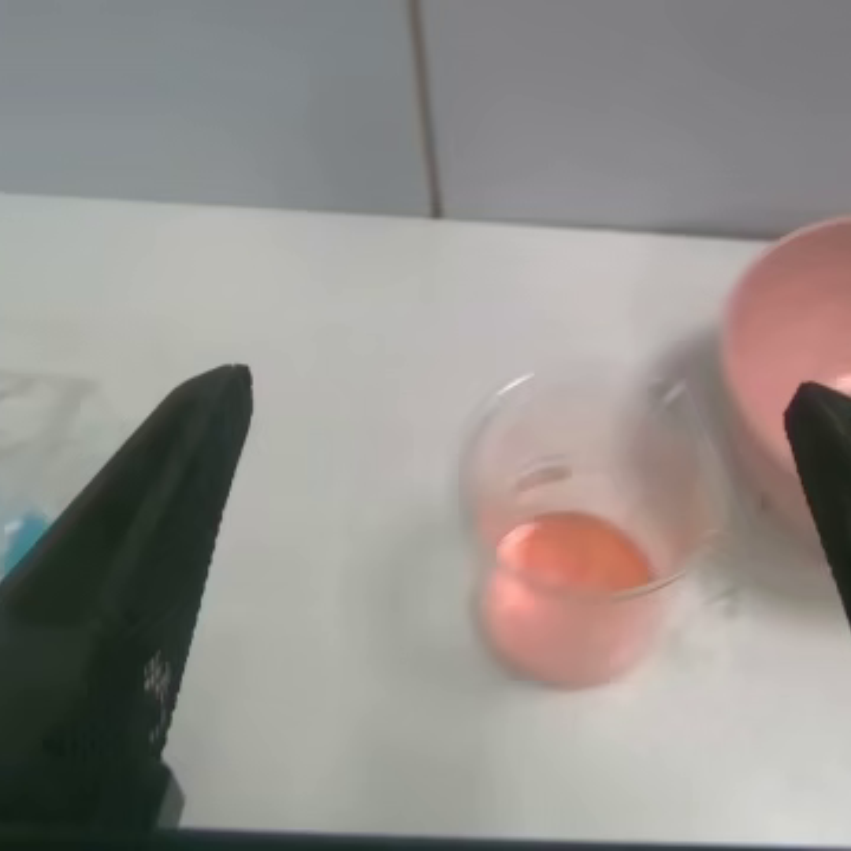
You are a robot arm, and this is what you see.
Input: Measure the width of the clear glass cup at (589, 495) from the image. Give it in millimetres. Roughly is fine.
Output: 109 mm or so.
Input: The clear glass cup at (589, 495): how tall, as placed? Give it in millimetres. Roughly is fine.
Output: It stands 41 mm high.
